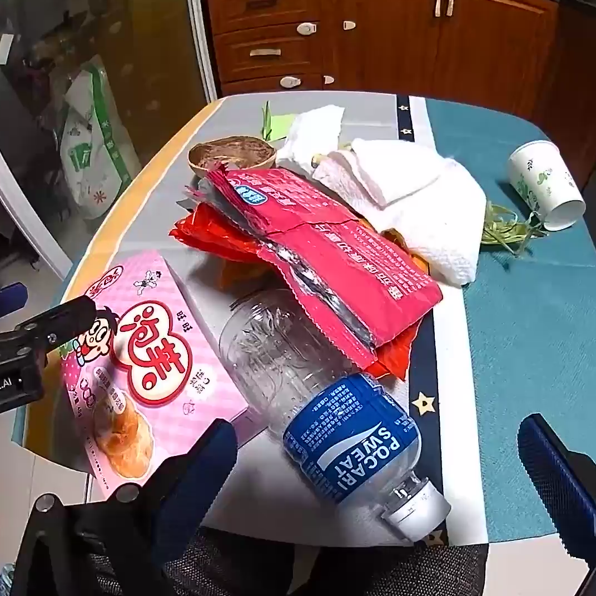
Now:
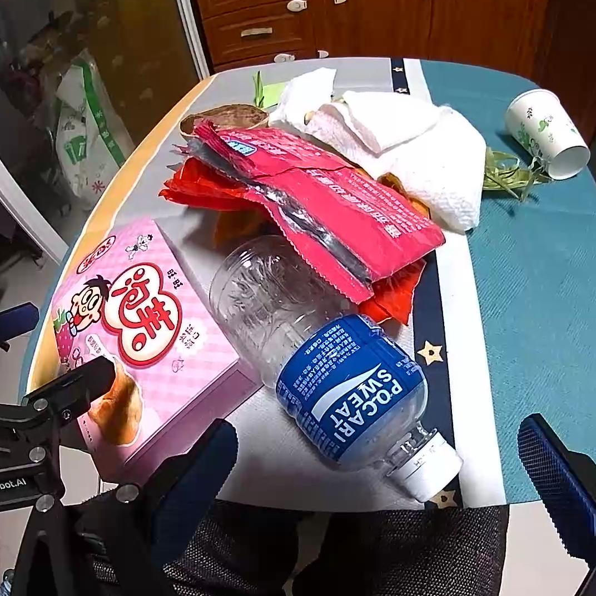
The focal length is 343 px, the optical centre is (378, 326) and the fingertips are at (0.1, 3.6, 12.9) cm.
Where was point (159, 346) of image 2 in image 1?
[170, 387]
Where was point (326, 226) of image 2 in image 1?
[333, 288]
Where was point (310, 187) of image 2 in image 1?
[319, 246]
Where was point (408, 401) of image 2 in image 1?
[404, 454]
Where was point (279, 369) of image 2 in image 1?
[287, 421]
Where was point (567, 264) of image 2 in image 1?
[558, 318]
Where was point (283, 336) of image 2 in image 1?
[292, 389]
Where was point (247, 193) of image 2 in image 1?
[259, 250]
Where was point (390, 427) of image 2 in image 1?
[387, 476]
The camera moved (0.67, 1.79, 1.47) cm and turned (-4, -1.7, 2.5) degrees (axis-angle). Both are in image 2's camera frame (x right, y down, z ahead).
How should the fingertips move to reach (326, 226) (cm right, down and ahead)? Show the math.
In image 1: (333, 288)
Lens distortion: too large to triangulate
Estimated depth: about 15.4 cm
Right of the camera: about -2.5 cm
Down from the camera: about -4.7 cm
Offset = (right, down, depth) - fingertips = (-2.5, -4.7, 15.4) - (0.1, 3.6, 12.9) = (-2.6, -8.3, 2.5) cm
Between the fingers? no
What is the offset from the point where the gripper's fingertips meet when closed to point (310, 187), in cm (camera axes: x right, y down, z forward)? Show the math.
In image 1: (319, 246)
Lens distortion: too large to triangulate
Estimated depth: about 17.5 cm
Right of the camera: about -3.7 cm
Down from the camera: about -7.6 cm
Offset = (right, down, depth) - fingertips = (-3.7, -7.6, 17.5) - (0.1, 3.6, 12.9) = (-3.8, -11.2, 4.6) cm
Between the fingers? no
